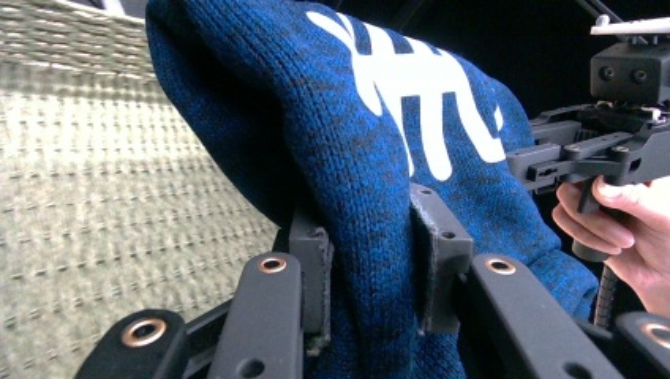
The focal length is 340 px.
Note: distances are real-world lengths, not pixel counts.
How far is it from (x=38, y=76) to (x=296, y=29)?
1.063 feet

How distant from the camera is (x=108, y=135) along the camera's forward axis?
29.5 centimetres

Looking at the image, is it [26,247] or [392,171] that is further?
[26,247]

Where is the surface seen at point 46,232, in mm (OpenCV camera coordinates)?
(-193, 30, 229)

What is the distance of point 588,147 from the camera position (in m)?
0.19

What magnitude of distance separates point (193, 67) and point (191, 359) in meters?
0.07

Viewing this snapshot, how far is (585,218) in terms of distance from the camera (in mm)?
239

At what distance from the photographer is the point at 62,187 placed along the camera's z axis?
25.0cm

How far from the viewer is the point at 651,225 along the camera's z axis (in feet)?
0.73

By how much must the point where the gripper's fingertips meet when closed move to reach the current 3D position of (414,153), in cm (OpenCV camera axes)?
(2.5, -2.2, 3.6)

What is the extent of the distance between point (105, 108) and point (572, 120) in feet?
1.26

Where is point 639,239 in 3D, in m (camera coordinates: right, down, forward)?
(0.219, 0.036, 0.243)

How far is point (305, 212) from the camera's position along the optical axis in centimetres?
8.7

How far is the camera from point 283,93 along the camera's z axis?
0.08 m

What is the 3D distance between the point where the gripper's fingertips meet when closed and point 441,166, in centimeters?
6.2

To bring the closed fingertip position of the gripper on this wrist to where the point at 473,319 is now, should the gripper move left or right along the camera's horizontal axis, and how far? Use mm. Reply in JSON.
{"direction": "right", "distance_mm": 18}

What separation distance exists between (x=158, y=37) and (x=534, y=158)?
0.616ft

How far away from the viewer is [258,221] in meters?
0.33

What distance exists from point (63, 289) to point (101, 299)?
22 mm

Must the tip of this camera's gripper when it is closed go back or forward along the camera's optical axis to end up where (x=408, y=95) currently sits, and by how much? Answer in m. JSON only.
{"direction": "forward", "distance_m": 0.033}

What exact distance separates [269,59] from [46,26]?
12.22 inches

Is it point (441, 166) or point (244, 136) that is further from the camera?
point (441, 166)

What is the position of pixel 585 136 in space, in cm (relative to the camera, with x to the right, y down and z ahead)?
(17.0, -3.5, 22.9)

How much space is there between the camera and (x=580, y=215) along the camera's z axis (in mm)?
237

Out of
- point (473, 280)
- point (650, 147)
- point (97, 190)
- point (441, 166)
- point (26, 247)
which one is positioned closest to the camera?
point (473, 280)

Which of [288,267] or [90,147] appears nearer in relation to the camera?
[288,267]

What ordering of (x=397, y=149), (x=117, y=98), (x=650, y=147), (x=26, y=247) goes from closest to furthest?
(x=397, y=149), (x=650, y=147), (x=26, y=247), (x=117, y=98)
